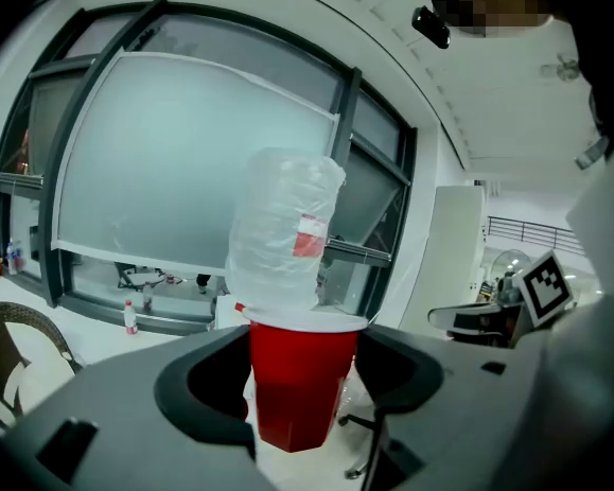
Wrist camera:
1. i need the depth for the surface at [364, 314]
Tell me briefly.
From the lens, the surface at [364, 314] is about 159.0cm away.
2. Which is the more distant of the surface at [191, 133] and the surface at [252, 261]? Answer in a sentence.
Of the surface at [191, 133] and the surface at [252, 261], the more distant from the viewpoint is the surface at [191, 133].
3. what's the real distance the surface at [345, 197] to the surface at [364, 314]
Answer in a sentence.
The vector from the surface at [345, 197] to the surface at [364, 314] has a length of 122.0cm.
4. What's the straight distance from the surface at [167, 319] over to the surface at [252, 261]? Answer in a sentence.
Measured point to point, the surface at [167, 319] and the surface at [252, 261] are 91.4cm apart.
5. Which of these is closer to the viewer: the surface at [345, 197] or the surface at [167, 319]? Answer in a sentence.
For the surface at [345, 197] versus the surface at [167, 319], closer to the camera is the surface at [167, 319].
